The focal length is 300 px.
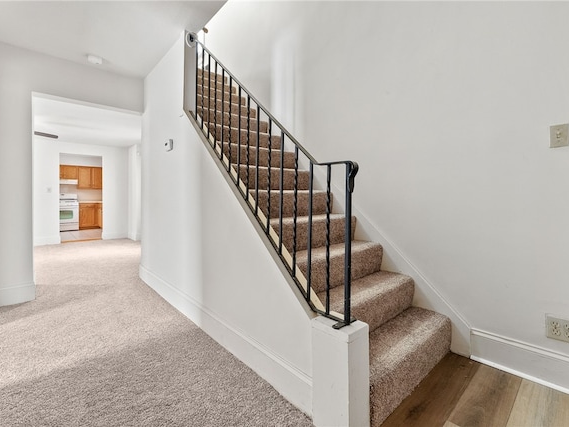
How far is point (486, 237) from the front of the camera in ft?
5.70

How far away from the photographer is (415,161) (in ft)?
6.60

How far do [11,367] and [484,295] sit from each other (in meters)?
2.70

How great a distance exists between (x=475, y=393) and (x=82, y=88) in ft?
12.7

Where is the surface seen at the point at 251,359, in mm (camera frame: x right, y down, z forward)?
(-188, 819, 1652)

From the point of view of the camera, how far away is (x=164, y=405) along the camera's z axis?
4.37ft

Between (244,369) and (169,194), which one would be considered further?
(169,194)

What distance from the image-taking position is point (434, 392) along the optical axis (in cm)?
148

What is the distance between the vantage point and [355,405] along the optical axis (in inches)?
45.4

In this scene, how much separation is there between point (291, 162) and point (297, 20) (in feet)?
4.60

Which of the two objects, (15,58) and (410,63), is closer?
(410,63)

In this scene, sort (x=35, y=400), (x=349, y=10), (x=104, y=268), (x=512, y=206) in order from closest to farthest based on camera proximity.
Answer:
(x=35, y=400), (x=512, y=206), (x=349, y=10), (x=104, y=268)

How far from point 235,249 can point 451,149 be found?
4.76 feet

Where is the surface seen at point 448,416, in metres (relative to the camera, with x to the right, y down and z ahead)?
(0.72, 0.89, 1.32)

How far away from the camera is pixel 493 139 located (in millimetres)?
1684

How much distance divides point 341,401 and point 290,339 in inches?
13.8

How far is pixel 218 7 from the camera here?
2.21 metres

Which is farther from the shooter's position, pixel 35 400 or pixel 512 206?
pixel 512 206

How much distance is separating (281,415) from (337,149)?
75.7 inches

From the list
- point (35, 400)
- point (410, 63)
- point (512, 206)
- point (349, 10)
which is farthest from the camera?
point (349, 10)

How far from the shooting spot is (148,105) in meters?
3.15

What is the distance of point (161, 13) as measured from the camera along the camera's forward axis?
7.16 feet

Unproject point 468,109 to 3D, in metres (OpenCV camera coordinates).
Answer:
(1.07, -0.61, 1.77)
